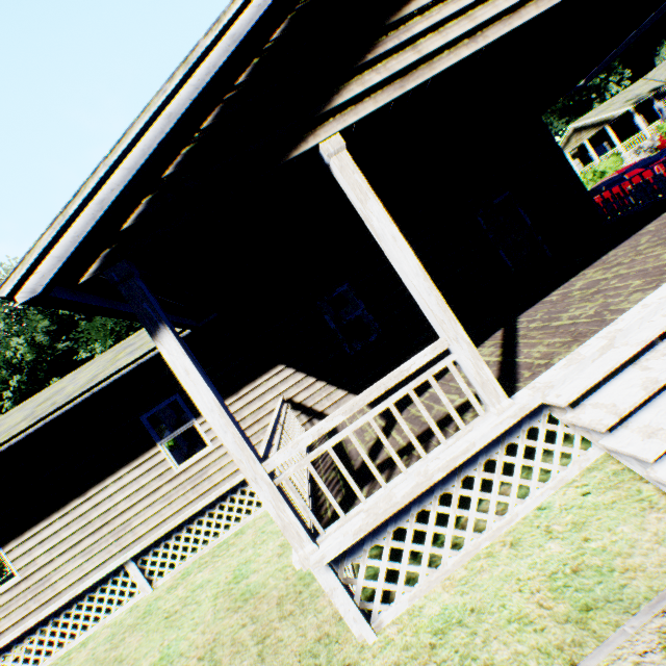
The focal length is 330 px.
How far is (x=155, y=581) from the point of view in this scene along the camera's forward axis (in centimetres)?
786

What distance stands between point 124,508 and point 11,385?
32.4 m

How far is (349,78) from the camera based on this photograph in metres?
3.54

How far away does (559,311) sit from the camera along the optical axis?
5.44 m

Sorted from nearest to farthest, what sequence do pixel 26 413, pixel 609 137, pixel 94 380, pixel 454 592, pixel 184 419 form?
1. pixel 454 592
2. pixel 94 380
3. pixel 26 413
4. pixel 184 419
5. pixel 609 137

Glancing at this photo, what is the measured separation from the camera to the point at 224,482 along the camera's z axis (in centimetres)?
802

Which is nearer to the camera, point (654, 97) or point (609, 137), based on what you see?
point (654, 97)

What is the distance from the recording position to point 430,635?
3.04 metres

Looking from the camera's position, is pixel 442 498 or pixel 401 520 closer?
pixel 401 520

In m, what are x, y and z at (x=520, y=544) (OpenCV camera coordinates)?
(1.87, 2.11, 3.31)

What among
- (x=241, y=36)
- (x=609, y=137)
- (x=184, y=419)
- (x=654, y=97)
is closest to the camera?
(x=241, y=36)

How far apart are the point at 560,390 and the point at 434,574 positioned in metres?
2.32

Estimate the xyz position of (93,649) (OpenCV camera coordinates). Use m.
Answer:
(-4.95, 6.53, 6.87)

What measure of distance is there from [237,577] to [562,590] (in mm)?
5415

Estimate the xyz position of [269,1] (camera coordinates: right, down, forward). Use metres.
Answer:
(-0.57, -2.94, 2.96)

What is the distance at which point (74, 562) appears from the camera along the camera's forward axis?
763 cm

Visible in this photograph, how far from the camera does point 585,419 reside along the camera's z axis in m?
3.15

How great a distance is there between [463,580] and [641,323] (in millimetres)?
3318

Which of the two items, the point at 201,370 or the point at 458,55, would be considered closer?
the point at 201,370

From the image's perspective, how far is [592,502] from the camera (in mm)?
3268

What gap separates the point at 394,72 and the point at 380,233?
5.83 feet

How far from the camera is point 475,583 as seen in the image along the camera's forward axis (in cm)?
324

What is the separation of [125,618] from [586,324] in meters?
10.6
